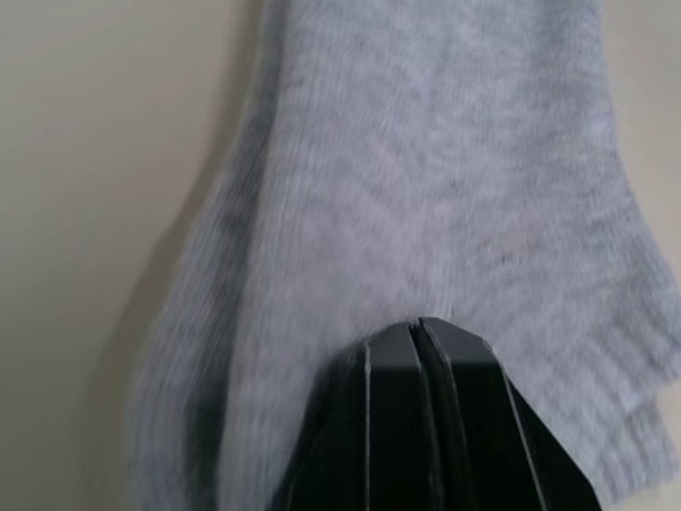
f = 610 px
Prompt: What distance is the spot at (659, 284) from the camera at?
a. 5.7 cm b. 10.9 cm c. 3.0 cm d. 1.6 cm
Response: b. 10.9 cm

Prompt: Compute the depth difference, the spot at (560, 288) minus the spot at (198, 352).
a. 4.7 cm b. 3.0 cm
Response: b. 3.0 cm

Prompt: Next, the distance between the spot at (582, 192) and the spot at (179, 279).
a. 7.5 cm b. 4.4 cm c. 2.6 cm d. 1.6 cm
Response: a. 7.5 cm

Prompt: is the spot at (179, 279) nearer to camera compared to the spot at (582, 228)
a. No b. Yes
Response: b. Yes

